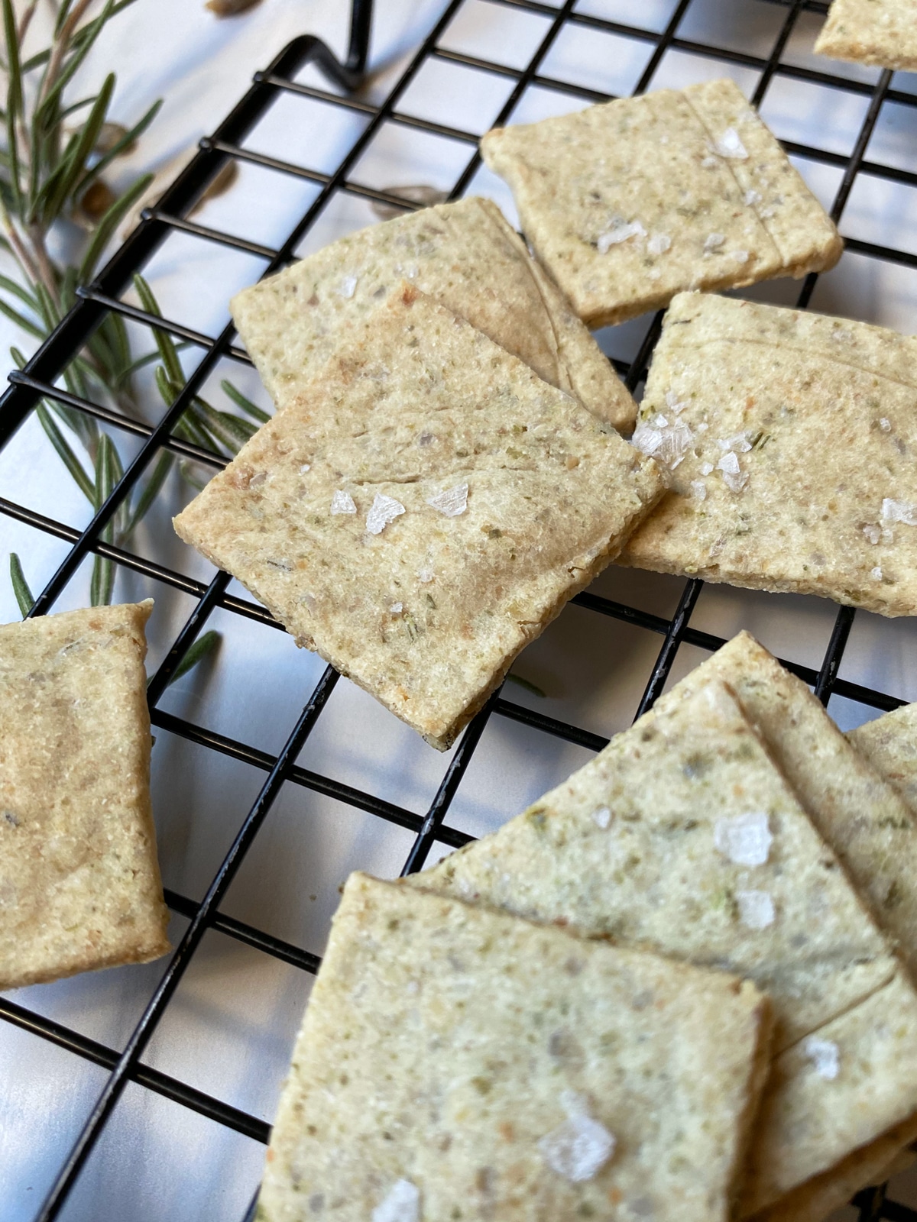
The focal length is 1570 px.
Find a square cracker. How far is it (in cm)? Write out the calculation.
Position in the image: (428, 554)
Opposite edges: (208, 557), (641, 455)
Apparent size = √((641 − 208)² + (557 − 455)²) = 445 px
True size ≈ 5.7 cm
Distance = focal length × true size / apparent size = 1570 × 5.7 / 445 = 20.1 cm
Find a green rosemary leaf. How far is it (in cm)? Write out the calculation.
Position in the image: (110, 226)
Opposite edges: (79, 279), (144, 174)
Apparent size = √((144 − 79)² + (279 − 174)²) = 123 px
True size ≈ 1.9 cm
Distance = focal length × true size / apparent size = 1570 × 1.9 / 123 = 24.3 cm
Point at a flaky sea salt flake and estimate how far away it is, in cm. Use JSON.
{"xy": [576, 1144], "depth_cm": 16.3}
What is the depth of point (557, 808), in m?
0.180
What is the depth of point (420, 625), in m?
0.195
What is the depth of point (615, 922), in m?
0.174
